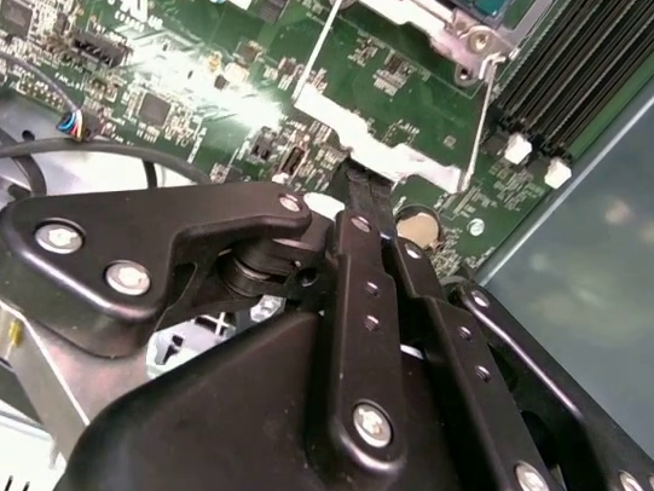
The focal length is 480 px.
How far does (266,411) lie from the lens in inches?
2.60

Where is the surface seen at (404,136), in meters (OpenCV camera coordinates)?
(0.032, -0.045, 0.196)

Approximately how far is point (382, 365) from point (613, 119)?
173mm

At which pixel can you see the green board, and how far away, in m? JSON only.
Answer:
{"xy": [175, 73], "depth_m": 0.183}

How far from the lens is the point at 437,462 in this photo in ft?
0.239

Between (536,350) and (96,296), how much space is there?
0.094 m

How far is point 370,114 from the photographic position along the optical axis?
191 millimetres

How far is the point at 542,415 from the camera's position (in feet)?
0.338

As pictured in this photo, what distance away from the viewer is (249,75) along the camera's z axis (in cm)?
18.3

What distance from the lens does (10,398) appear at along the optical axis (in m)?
0.079

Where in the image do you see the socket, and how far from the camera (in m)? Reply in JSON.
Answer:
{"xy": [440, 19], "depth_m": 0.167}

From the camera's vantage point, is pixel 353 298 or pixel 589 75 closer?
pixel 353 298

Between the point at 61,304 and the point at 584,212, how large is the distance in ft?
0.613

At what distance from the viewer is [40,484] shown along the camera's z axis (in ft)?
0.618

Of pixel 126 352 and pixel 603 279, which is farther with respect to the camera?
pixel 603 279

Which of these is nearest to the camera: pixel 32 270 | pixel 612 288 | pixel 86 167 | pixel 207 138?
pixel 32 270

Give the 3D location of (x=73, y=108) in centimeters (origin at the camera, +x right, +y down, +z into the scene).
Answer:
(-9.4, -5.1, 17.4)

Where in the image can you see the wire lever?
(482,120)

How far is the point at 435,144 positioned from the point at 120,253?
15.3cm

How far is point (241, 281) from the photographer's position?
0.112 meters
